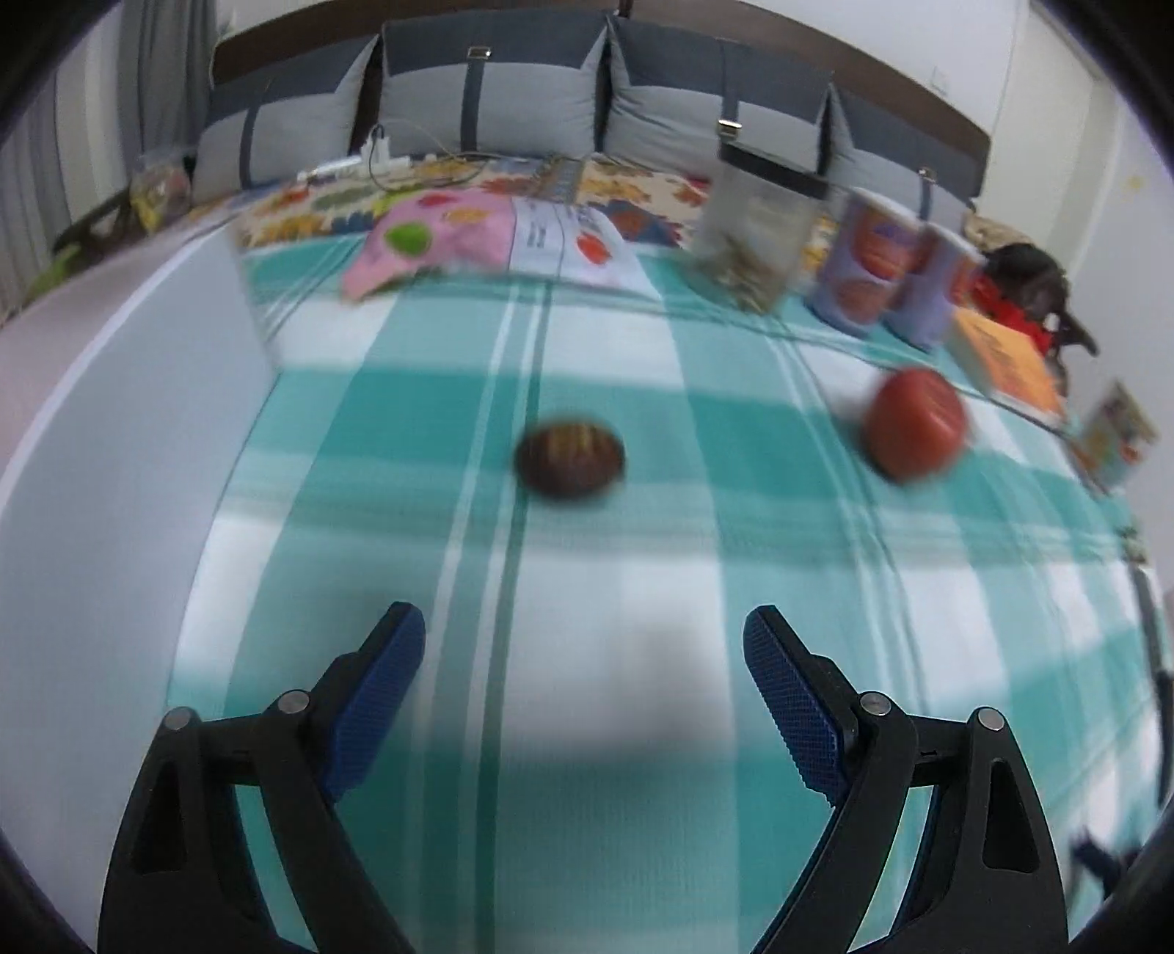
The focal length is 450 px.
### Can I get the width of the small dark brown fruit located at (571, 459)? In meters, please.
It's about 0.044 m across.

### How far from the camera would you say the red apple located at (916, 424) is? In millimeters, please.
183 mm, roughly.

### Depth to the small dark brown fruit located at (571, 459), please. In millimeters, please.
About 172 mm from the camera.

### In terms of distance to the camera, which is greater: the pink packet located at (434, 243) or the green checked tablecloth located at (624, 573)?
The pink packet, it's more distant.

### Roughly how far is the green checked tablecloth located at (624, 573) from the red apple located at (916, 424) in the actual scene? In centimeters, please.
It comes to 16.7 cm.

